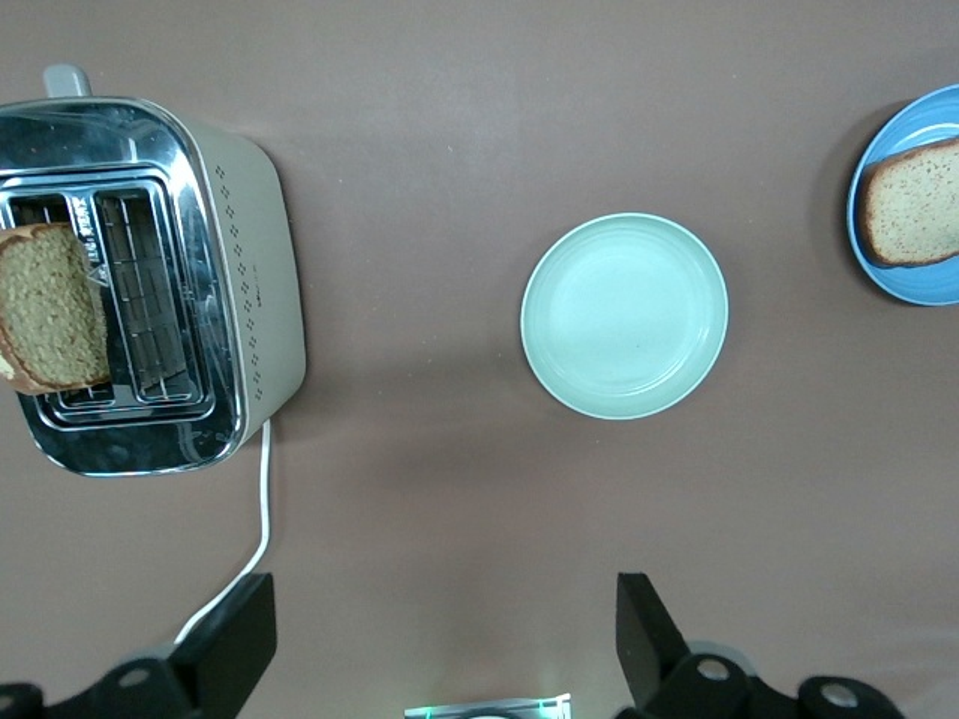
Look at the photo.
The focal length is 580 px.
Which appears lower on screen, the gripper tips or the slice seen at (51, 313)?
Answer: the gripper tips
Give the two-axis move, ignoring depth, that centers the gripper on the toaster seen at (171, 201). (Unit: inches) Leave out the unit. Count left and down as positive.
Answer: 7.4, -5.8
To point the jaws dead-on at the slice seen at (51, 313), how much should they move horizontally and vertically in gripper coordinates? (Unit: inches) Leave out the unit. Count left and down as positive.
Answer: 10.4, -3.1
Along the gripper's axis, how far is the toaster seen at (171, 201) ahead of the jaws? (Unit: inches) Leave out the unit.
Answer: 8.4
